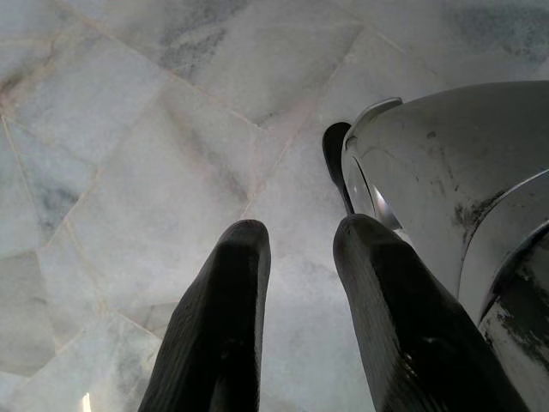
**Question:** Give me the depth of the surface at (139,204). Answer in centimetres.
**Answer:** approx. 67.6 cm

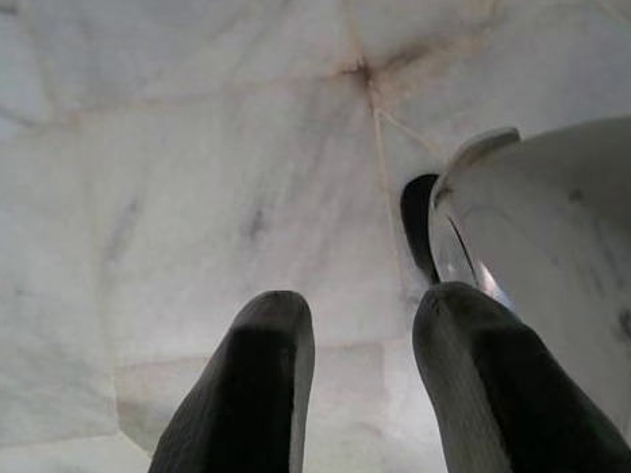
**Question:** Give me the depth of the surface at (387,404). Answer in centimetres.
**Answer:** approx. 65.1 cm

